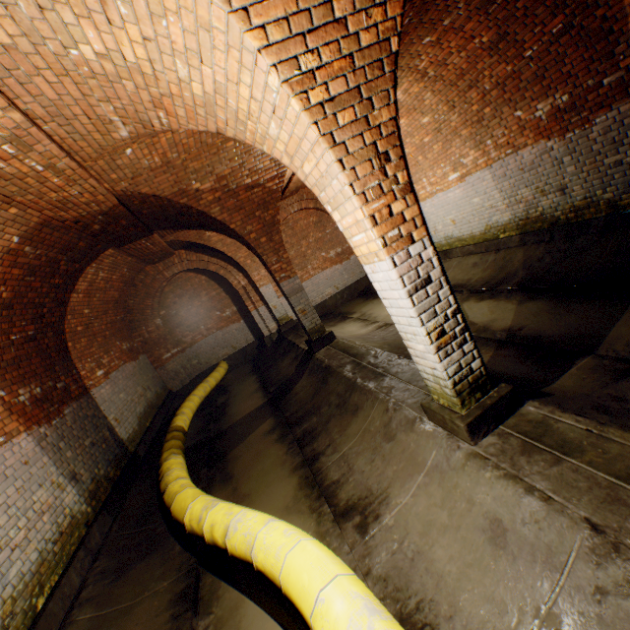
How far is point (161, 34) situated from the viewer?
2006 mm

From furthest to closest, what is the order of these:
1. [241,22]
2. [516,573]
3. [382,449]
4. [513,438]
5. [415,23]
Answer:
[415,23] > [382,449] > [513,438] > [516,573] > [241,22]

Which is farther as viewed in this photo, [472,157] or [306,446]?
[472,157]

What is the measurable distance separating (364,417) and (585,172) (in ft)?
18.5

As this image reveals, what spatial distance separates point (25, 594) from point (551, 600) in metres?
4.83

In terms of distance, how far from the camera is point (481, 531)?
2295 millimetres

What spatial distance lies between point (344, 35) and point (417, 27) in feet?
13.5

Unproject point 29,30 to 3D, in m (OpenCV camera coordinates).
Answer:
(-1.84, -1.84, 2.03)

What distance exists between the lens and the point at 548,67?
4965 mm

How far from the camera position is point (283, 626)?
2.67m

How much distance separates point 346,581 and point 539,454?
5.52ft

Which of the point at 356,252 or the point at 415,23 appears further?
the point at 415,23

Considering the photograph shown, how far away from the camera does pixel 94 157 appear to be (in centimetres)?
378

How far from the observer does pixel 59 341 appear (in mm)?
6180

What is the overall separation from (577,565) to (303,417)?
4.17 m

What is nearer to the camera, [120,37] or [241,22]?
[241,22]

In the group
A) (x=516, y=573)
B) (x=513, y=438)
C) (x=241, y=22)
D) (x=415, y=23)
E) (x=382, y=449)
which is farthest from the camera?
(x=415, y=23)

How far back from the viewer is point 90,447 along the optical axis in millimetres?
5566

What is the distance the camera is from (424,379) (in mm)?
3152

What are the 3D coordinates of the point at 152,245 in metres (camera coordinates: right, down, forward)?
(-4.32, -1.84, 8.36)

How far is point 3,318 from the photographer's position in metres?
4.65

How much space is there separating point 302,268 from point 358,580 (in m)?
11.3

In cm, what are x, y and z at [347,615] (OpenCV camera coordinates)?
(19, 173, 181)
